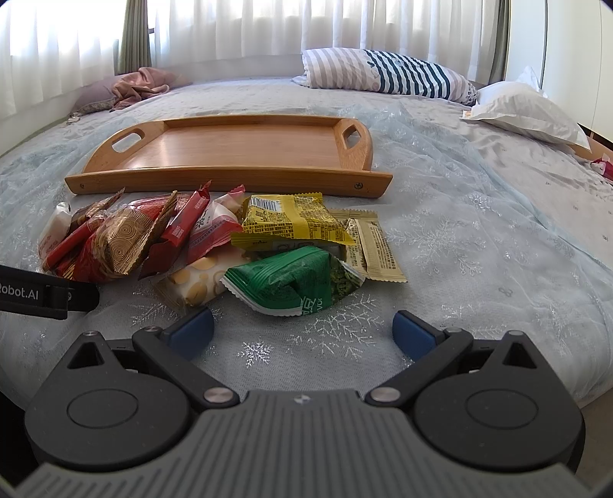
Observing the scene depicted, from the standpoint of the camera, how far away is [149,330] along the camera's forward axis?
8.7cm

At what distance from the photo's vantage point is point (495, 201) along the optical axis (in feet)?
0.890

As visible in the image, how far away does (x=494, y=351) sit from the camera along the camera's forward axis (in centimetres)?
6.7

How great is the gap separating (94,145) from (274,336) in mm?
487

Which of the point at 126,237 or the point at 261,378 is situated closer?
the point at 261,378

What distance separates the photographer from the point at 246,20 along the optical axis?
1.269 meters

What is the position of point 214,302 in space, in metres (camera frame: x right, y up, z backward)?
(-0.049, -0.032, -0.150)

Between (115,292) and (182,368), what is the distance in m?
0.118

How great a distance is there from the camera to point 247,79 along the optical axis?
1.387 m

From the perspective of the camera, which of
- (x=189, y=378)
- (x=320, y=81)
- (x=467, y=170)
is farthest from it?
(x=320, y=81)

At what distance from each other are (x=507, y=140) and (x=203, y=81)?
1619mm

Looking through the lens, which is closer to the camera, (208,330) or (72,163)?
(208,330)

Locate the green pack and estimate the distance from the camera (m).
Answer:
(291, 282), 0.138 m

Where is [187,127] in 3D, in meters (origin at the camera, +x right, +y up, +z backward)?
(-0.206, 0.208, -0.451)

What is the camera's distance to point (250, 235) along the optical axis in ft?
0.533

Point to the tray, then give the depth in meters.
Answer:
(230, 180), 0.255 meters

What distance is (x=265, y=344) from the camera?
0.427 ft

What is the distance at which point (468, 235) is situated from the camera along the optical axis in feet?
0.689

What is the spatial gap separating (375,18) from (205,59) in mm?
1042
